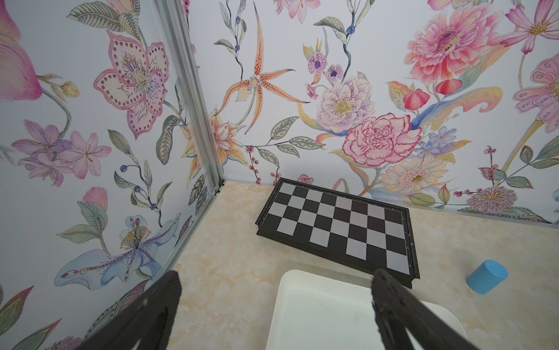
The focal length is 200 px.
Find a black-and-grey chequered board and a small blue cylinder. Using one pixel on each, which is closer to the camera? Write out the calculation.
Black-and-grey chequered board: pixel (354, 230), depth ≈ 41.0 cm
Small blue cylinder: pixel (492, 272), depth ≈ 31.9 cm
Compare the depths: 31.9 < 41.0
Closer: small blue cylinder
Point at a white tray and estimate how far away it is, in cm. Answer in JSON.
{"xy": [323, 317], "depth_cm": 32.4}
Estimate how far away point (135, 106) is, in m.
0.347
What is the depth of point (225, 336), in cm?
31.2
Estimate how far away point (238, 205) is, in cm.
52.0
